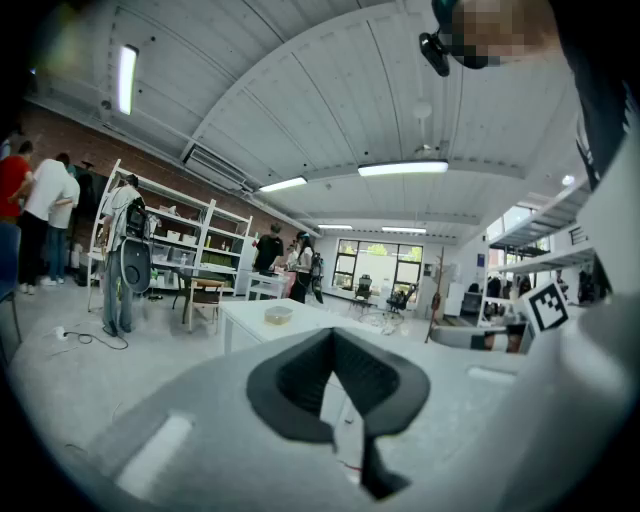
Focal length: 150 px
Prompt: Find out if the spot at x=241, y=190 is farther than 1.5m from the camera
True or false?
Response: True.

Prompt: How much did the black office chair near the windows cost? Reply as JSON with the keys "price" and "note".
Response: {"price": null, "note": "The photo doesn't show what the chair cost, so I can't tell."}

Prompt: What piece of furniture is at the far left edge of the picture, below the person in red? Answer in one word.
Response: Chair

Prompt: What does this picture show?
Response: A fisheye view past a gripper's black jaws into a large white-ceilinged workshop, with several people standing near shelves and tables.

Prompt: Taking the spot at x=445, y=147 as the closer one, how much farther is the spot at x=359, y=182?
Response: Approx. 1.40m.

